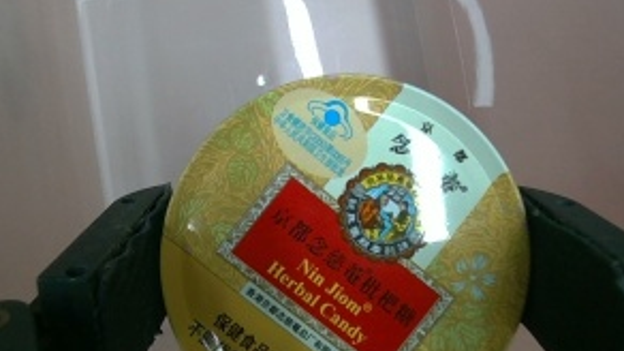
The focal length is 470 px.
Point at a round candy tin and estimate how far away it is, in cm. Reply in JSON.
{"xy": [345, 253], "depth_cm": 8.0}
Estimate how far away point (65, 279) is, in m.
0.06
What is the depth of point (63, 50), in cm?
18.2
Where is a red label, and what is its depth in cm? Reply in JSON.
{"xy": [364, 296], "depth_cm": 8.1}
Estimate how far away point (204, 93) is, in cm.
18.9
